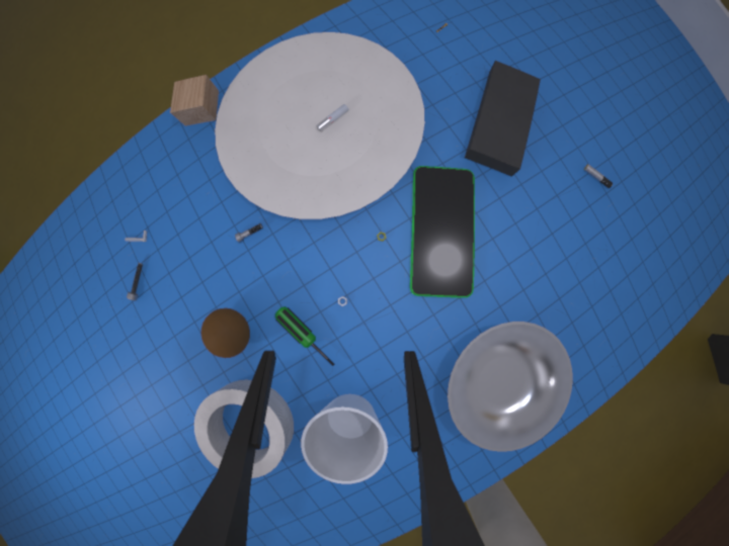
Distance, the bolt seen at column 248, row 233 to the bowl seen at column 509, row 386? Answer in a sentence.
As the crow flies, the bolt seen at column 248, row 233 to the bowl seen at column 509, row 386 is 358 mm.
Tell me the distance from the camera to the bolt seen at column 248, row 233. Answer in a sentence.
The photo places the bolt seen at column 248, row 233 at a depth of 426 mm.
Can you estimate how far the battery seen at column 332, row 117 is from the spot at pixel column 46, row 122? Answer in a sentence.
A straight line from the spot at pixel column 46, row 122 to the battery seen at column 332, row 117 would be 1608 mm long.
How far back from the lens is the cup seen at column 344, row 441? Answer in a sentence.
The camera is separated from the cup seen at column 344, row 441 by 408 mm.
